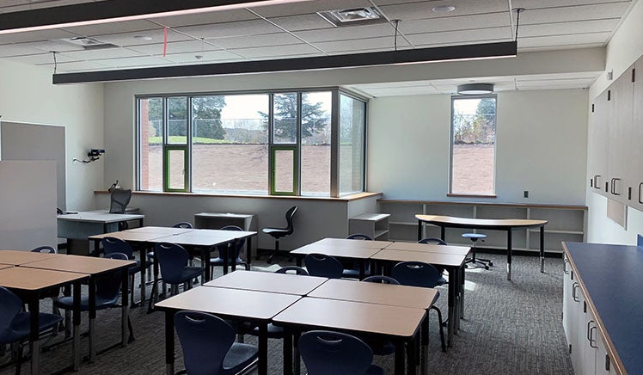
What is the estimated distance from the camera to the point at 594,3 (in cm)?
521

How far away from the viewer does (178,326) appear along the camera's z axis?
3.04 metres

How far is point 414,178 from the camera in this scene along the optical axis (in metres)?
9.98

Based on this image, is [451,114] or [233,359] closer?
[233,359]

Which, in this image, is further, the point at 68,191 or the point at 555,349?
the point at 68,191

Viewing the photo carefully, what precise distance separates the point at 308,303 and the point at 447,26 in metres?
4.07

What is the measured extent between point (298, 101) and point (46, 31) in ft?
13.3

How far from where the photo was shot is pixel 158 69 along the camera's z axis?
6.77 m

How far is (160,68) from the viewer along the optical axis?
6.78 m

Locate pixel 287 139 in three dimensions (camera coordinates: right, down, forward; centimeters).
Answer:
(-60, -84, 929)

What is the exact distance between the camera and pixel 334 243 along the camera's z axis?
587 cm

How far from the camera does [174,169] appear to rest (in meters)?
10.00

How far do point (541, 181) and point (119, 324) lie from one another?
7.27 meters

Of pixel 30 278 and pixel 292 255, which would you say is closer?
pixel 30 278

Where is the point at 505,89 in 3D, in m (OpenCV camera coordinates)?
(3.18, -1.69, 9.15)

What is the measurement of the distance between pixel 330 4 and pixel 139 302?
3.89 meters

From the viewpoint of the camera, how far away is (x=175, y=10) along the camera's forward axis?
3.87 metres

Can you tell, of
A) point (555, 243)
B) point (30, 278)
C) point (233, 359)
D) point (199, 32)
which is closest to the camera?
point (233, 359)

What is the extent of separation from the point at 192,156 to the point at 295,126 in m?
2.12

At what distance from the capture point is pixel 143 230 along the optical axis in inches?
271

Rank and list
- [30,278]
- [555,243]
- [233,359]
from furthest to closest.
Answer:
[555,243] > [30,278] > [233,359]

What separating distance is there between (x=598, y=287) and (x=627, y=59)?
11.1 ft

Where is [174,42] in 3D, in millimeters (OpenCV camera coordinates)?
(-1963, -1928, 6986)
